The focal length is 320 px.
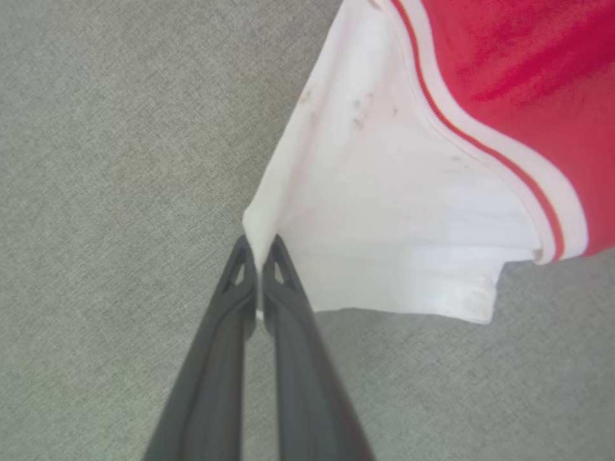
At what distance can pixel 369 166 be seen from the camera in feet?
0.49

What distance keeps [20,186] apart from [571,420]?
1.076 feet

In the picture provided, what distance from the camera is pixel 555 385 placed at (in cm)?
16.6

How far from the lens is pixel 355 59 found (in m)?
0.14

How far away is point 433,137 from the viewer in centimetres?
15.1

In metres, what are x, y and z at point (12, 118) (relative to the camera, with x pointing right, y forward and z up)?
(-0.179, 0.166, 0.068)

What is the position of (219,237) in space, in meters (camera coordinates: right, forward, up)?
(-0.045, 0.158, -0.004)

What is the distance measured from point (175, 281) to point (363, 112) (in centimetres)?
12.6

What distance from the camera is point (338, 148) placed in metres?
0.15

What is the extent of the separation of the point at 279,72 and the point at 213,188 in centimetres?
6.8

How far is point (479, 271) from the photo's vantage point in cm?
16.3

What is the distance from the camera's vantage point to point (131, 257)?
15.9 cm

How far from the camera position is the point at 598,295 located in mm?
163

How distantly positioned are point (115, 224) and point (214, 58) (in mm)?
104

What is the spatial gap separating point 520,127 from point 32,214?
0.26 meters

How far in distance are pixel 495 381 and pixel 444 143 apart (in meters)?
0.12

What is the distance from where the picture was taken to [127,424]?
0.528 ft

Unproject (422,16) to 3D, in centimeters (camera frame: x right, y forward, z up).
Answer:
(5.3, 14.6, 9.9)
